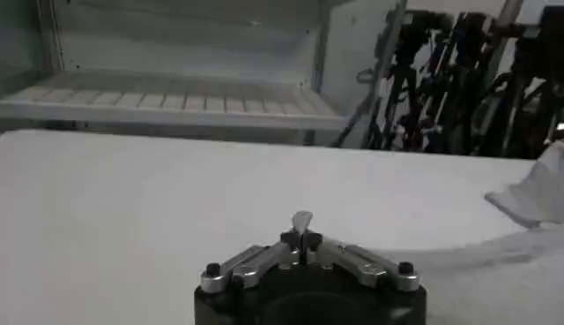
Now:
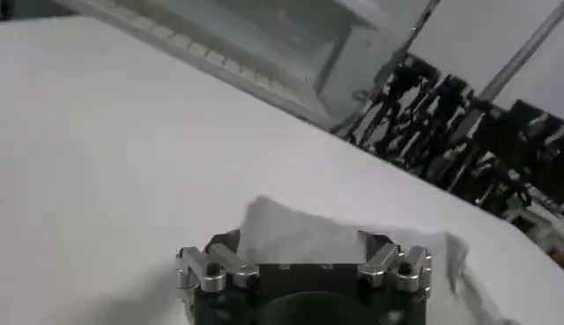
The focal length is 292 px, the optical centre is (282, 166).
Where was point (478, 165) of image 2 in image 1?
[528, 98]
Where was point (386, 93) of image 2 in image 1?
[394, 63]
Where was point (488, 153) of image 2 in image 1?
[535, 80]
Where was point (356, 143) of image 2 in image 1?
[380, 132]
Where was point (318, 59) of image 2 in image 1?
[305, 57]
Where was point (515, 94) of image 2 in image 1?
[537, 2]
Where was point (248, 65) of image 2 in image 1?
[233, 95]
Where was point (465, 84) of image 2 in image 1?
[483, 16]
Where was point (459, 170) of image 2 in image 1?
[511, 113]
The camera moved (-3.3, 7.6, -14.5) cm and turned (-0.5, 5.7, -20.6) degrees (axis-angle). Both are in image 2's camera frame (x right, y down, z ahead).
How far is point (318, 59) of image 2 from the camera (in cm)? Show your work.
Same point in image 1: (305, 57)
Lens distortion: small
Corrected for the turn = (305, 57) rotated by (0.5, -5.7, 20.6) degrees = (314, 65)
Shift in y = 65 - 59 = 6 px, too small to triangulate
Depth by eye ≈ 129.9 cm
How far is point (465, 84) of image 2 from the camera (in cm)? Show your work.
Same point in image 1: (483, 16)
Lens distortion: small
Corrected for the turn = (483, 16) rotated by (0.5, -5.7, 20.6) degrees = (481, 93)
Shift in x = 481 - 465 = 16 px
Pixels from centre = 481 - 282 = 199 px
Depth = (focal length * move right - pixels from centre * move ahead) / shift = (292 * (-3.3) - 199 * (-14.5)) / 16 = (-963.6 - (-2885.5)) / 16 = 1921.9 / 16 = 120.1 cm
